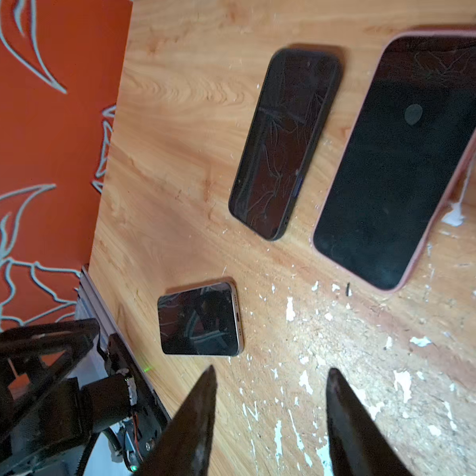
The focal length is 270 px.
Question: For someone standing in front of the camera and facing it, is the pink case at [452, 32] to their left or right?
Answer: left

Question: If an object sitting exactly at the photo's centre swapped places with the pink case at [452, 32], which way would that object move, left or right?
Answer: right

